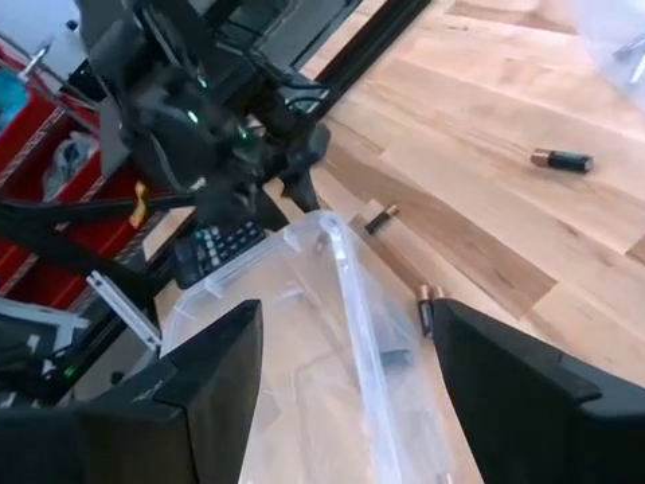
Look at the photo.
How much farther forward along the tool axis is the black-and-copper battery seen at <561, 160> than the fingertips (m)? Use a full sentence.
The gripper's remaining advance to be level with the black-and-copper battery seen at <561, 160> is 0.281 meters.
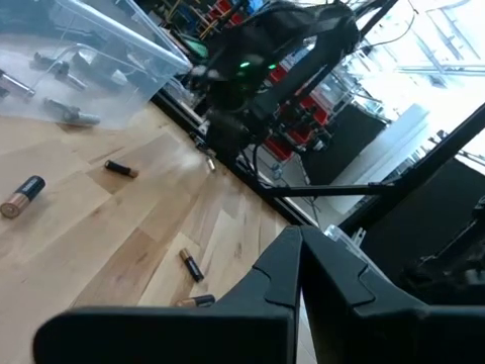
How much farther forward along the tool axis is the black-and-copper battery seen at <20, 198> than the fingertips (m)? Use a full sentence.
The gripper's remaining advance to be level with the black-and-copper battery seen at <20, 198> is 0.152 meters.
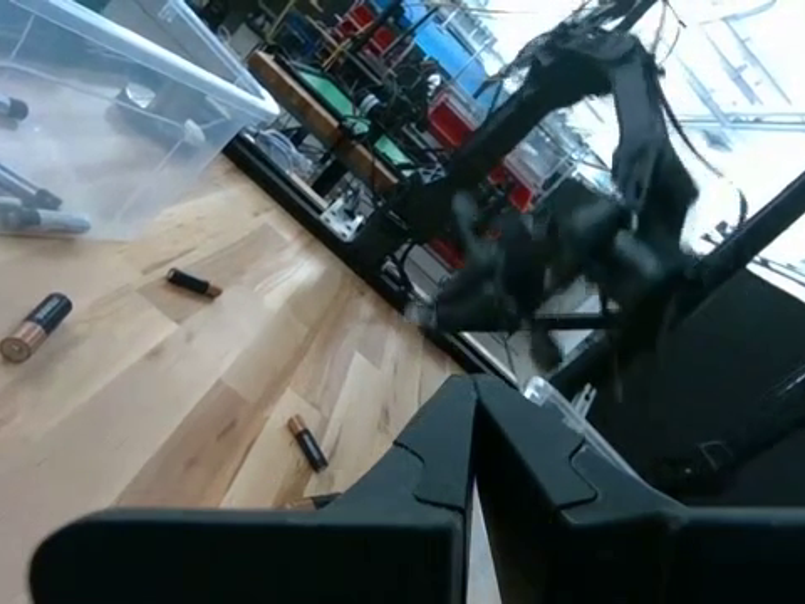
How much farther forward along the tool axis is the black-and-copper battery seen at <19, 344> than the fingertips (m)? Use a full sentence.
The gripper's remaining advance to be level with the black-and-copper battery seen at <19, 344> is 0.147 meters.
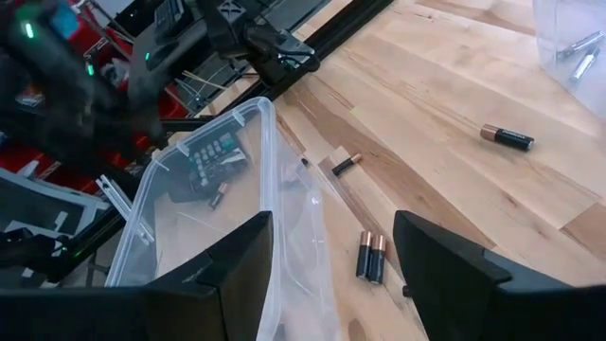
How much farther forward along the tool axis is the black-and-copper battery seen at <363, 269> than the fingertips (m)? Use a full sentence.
The gripper's remaining advance to be level with the black-and-copper battery seen at <363, 269> is 0.159 meters.
